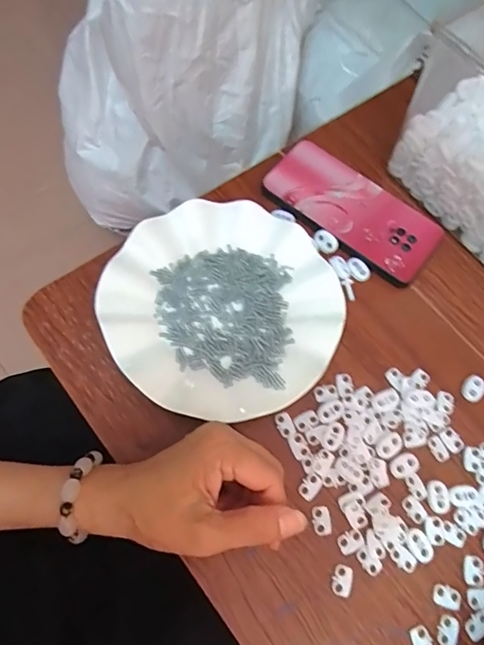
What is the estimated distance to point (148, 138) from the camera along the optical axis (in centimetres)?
66.8

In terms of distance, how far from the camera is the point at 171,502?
0.870 feet

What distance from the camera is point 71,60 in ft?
2.39

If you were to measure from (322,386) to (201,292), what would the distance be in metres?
0.13

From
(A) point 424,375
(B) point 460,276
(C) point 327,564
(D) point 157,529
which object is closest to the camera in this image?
(D) point 157,529

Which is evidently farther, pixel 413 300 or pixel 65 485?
pixel 413 300

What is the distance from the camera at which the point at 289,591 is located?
11.96 inches

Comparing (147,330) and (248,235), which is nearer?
(147,330)

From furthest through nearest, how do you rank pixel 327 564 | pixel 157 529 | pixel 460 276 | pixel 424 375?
1. pixel 460 276
2. pixel 424 375
3. pixel 327 564
4. pixel 157 529

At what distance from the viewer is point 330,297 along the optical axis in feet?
1.22

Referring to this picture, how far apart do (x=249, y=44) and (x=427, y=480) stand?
579 mm

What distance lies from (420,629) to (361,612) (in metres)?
0.04

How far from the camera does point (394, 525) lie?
325mm

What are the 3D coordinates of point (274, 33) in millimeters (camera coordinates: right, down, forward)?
(45, -405, 633)

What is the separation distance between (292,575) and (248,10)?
641 millimetres

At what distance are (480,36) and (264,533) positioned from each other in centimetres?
70.5

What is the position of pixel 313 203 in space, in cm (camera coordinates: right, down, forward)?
(6.5, -10.9, 41.4)

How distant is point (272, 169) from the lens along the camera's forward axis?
0.43 meters

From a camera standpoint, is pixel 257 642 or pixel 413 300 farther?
pixel 413 300

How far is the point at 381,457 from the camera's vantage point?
1.126 feet

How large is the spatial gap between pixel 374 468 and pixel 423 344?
0.12 meters

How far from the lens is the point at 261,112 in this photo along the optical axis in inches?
26.60

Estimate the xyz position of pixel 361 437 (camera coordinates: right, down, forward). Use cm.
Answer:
(9.1, 8.8, 34.4)
